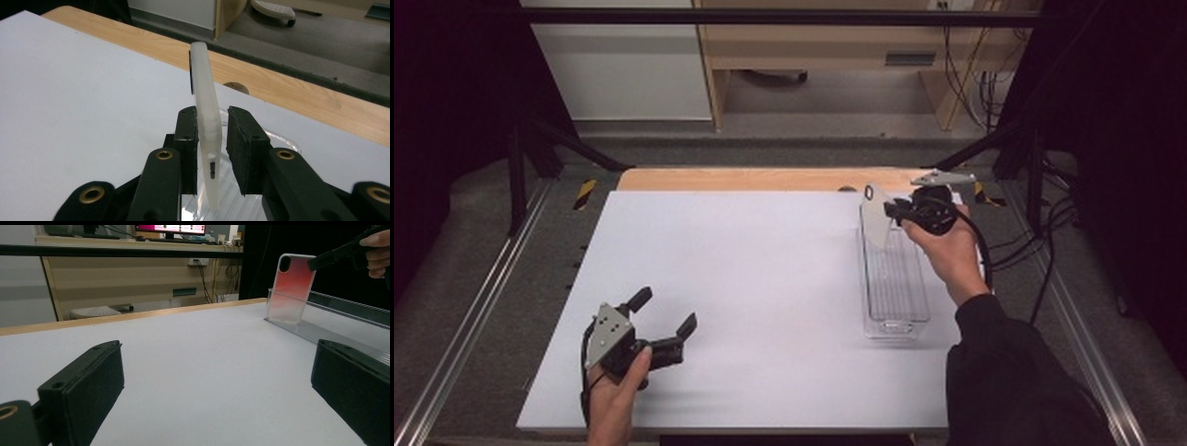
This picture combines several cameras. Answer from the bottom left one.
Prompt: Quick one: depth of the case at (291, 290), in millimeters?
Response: 424 mm

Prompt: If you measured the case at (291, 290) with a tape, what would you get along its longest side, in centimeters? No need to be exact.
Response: 14 cm

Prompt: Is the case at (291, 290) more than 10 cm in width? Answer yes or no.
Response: no

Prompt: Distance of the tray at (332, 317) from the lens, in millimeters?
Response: 405 mm

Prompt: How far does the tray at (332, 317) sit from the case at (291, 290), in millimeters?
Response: 99 mm

